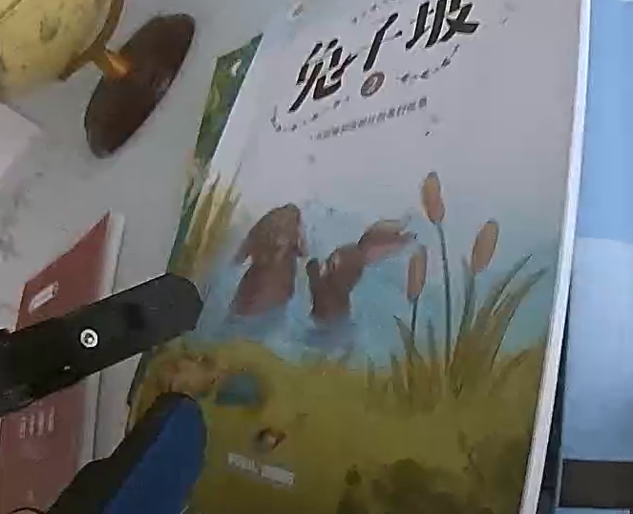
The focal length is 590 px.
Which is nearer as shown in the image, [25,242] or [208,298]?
[208,298]

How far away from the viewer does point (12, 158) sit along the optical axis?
74.4 centimetres

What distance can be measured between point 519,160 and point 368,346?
5.7cm

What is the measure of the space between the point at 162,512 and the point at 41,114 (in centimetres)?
69.6

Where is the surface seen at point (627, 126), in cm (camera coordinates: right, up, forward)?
(7.5, 3.2, 12.7)

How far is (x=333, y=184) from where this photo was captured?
0.177 m

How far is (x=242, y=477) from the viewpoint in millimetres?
158

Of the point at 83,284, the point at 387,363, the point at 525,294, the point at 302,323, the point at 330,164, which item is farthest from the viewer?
the point at 83,284

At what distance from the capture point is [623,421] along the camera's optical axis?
0.338ft

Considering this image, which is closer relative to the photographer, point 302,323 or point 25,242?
point 302,323

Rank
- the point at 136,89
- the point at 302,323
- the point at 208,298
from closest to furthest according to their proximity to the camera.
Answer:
the point at 302,323 < the point at 208,298 < the point at 136,89

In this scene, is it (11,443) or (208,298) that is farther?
(11,443)

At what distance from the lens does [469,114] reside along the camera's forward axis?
0.149 m

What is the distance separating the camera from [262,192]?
207 millimetres

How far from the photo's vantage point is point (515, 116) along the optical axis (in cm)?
13.6

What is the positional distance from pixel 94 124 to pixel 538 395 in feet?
1.486

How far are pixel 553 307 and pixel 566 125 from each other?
0.044 metres

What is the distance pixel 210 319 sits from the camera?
19.9 centimetres

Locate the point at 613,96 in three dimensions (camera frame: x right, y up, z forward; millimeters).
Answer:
(75, 41, 132)

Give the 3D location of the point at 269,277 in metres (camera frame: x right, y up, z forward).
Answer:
(-0.015, -0.006, 0.183)

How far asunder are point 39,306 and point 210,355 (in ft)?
0.976

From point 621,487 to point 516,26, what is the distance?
0.124 meters

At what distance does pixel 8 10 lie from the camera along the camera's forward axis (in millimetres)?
319
